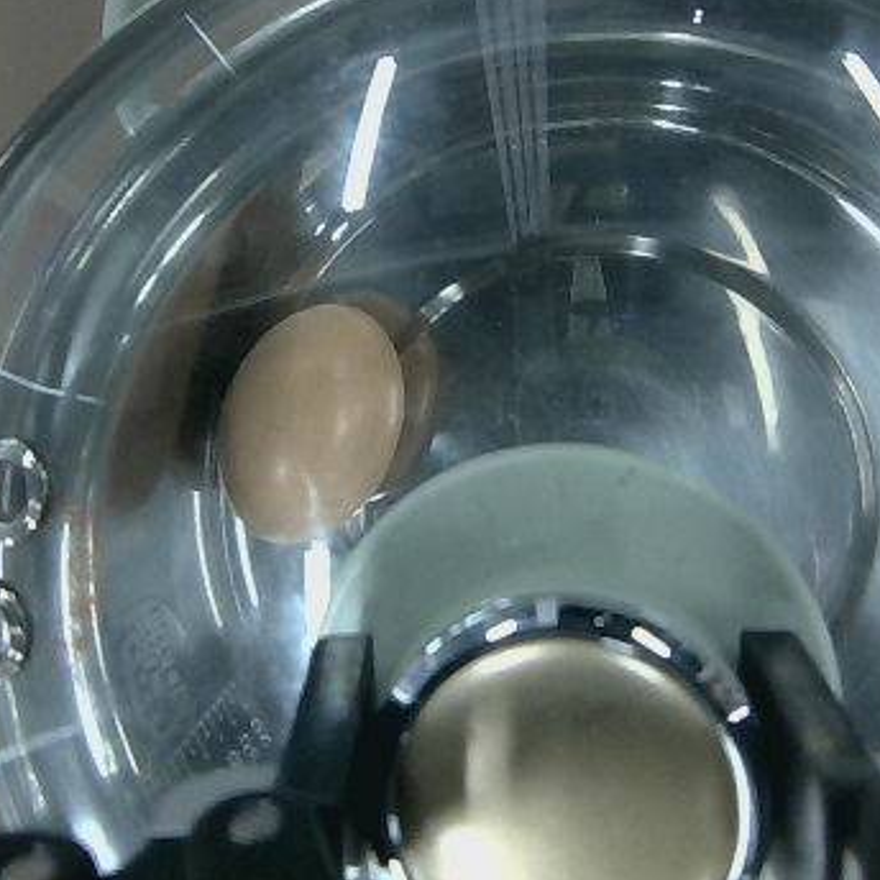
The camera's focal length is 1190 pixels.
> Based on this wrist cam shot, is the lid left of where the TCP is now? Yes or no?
No.
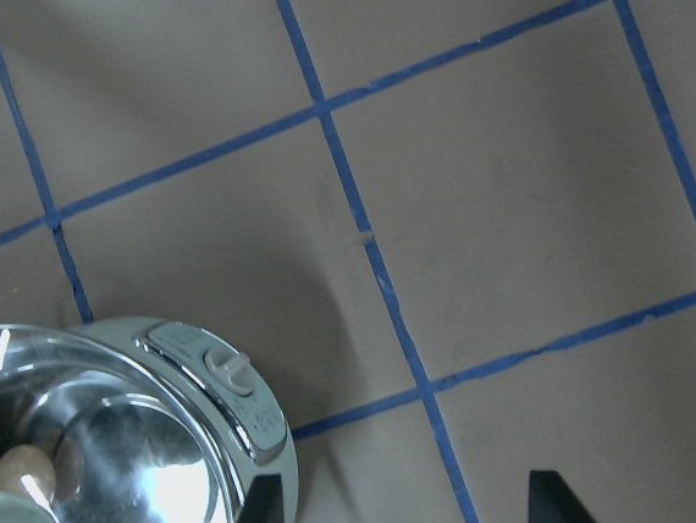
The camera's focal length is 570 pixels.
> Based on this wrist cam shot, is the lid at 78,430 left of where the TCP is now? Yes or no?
Yes.
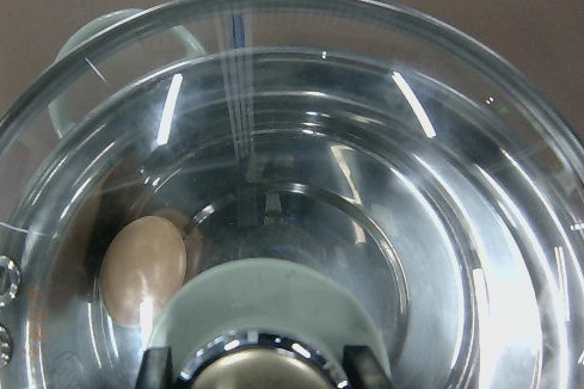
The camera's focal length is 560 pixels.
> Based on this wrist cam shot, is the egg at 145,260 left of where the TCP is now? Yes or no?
Yes.
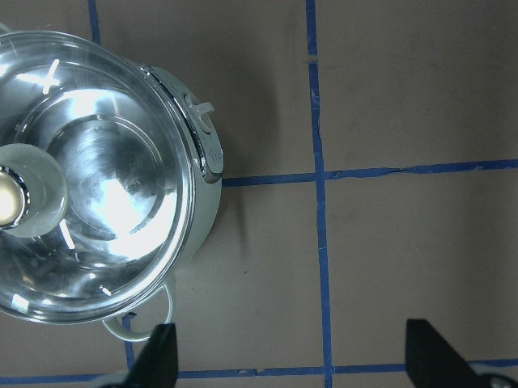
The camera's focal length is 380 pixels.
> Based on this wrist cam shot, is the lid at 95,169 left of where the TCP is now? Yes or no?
Yes.
